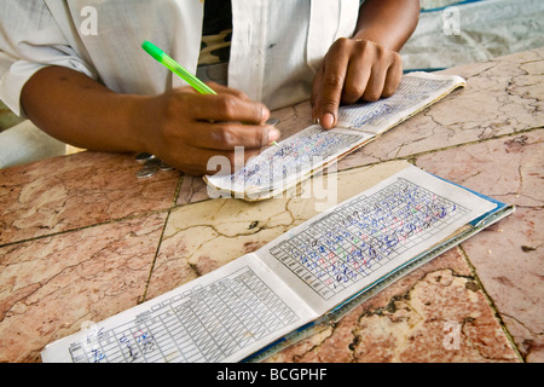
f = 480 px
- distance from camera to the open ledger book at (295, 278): 28.8 cm.
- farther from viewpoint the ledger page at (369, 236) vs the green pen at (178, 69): The green pen.
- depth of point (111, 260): 33.7 cm.
